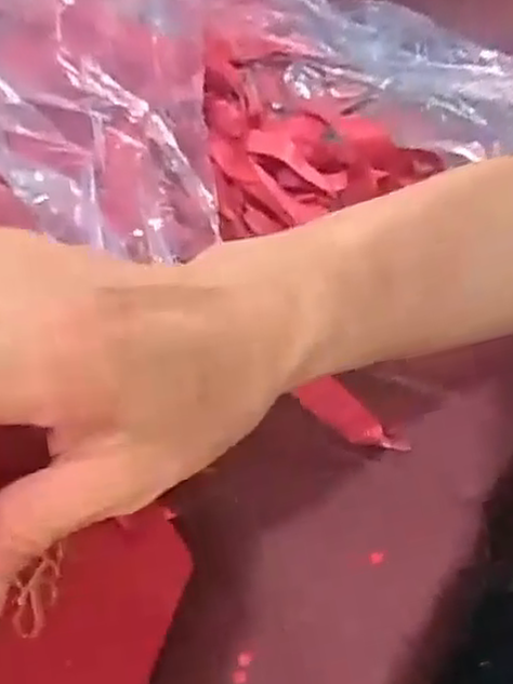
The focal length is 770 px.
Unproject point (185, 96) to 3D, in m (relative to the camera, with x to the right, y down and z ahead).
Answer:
(-0.040, -0.156, 0.537)

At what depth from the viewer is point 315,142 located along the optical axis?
540 mm

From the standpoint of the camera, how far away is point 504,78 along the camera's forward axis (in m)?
0.643

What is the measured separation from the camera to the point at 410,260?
270 mm

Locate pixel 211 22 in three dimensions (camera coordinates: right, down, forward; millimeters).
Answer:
(-26, -228, 600)

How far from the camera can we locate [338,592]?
314mm

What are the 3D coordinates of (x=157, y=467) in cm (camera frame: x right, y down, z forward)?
(-2.4, 3.4, 20.6)

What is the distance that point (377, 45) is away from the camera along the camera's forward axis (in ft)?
2.209

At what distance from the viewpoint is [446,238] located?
0.923 feet

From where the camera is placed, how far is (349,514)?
34.3 cm

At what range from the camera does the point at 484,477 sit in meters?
0.364

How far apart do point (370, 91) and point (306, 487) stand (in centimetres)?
36.5

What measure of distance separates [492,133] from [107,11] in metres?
0.287

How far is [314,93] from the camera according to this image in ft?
1.964
